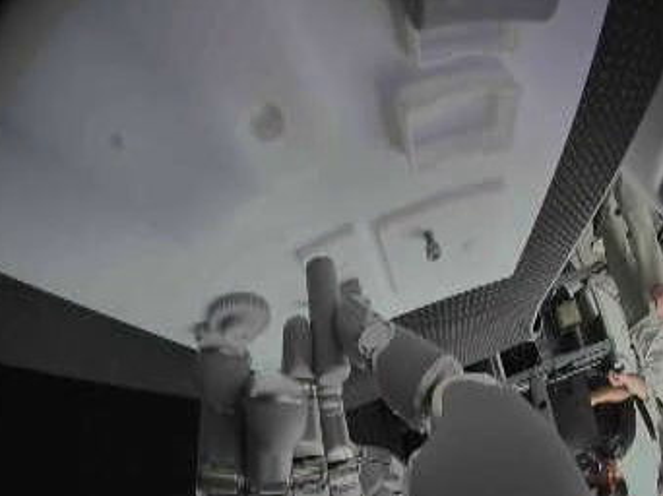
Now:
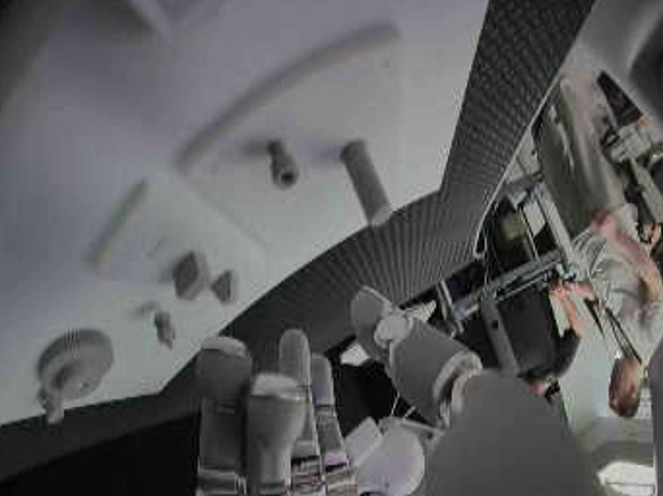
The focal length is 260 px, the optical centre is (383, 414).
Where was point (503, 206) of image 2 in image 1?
[560, 294]
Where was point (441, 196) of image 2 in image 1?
[509, 281]
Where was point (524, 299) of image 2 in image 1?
[573, 385]
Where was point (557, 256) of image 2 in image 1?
[607, 347]
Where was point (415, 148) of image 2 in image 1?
[499, 245]
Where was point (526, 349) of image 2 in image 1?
[570, 433]
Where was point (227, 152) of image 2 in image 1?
[398, 223]
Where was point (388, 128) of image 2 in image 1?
[486, 232]
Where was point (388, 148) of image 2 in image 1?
[483, 243]
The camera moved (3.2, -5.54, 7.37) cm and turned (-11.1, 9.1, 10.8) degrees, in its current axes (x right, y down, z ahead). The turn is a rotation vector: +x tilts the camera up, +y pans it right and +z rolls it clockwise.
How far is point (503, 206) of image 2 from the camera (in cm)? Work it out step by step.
In image 1: (560, 294)
Lens distortion: too large to triangulate
Depth ≈ 110.3 cm
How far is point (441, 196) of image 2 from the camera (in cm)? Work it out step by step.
In image 1: (509, 281)
Lens distortion: too large to triangulate
Depth ≈ 24.1 cm
